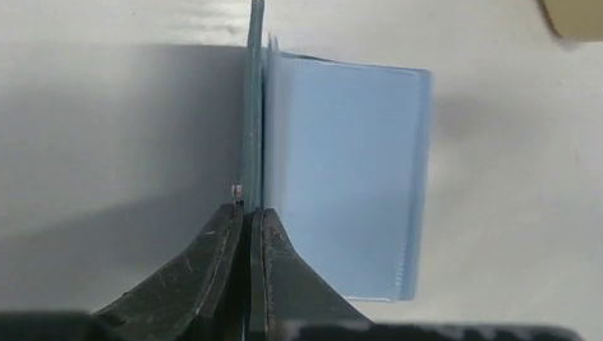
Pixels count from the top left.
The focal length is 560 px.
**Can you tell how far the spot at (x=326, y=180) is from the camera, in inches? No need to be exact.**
around 6 in

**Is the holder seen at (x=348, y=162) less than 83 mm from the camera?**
no

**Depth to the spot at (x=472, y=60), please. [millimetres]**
around 322 mm

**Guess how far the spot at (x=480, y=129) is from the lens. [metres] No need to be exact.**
around 0.33 m

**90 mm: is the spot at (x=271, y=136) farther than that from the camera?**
yes

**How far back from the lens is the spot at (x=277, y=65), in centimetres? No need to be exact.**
around 15 cm

